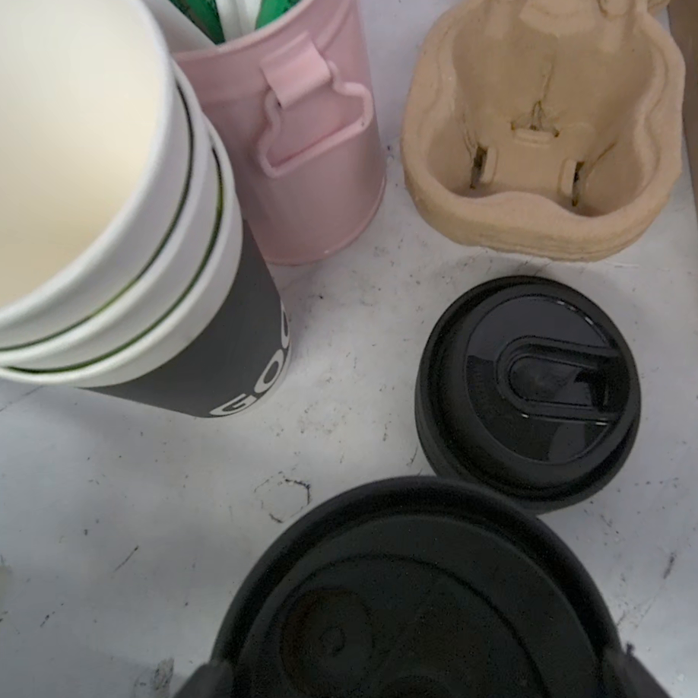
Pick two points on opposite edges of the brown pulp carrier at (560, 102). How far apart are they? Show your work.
Physical span ≈ 10.3 cm
Edges: (408, 95), (681, 109)
Apparent span = √((681 - 408)² + (109 - 95)²) = 273 px
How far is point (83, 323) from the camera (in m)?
0.110
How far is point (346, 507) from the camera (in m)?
0.104
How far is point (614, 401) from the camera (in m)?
0.188
